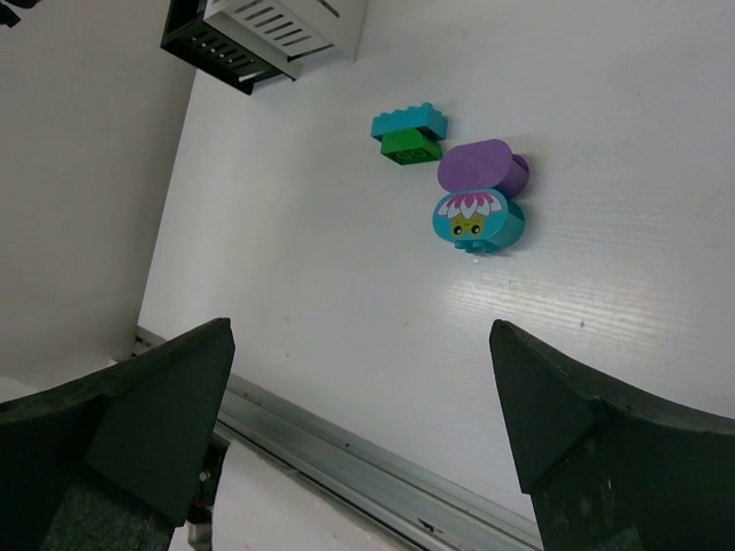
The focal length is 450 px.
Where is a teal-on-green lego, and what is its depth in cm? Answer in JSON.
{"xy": [422, 117], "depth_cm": 38.3}
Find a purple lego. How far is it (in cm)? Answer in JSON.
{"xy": [480, 165], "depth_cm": 33.6}
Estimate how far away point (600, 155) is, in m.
0.311
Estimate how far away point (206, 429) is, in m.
0.127
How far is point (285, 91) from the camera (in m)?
0.583
